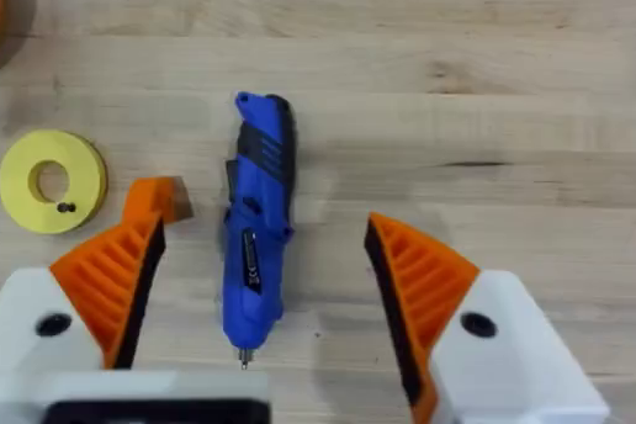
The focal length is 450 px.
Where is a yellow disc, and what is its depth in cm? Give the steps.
Location: (46, 146)
Opposite edges: (52, 131), (52, 233)
Span in the image = 233 − 131 = 102 px
Actual span ≈ 8.6 cm
Depth = focal length × actual span / span in the image = 450 × 8.6 / 102 = 37.9 cm
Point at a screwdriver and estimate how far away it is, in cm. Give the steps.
Location: (263, 167)
Opposite edges: (225, 230), (292, 233)
Span in the image = √((292 − 225)² + (233 − 230)²) = 67 px
Actual span ≈ 5.3 cm
Depth = focal length × actual span / span in the image = 450 × 5.3 / 67 = 35.6 cm
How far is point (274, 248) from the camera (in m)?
0.352
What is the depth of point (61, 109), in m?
0.394
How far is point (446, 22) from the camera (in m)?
0.374
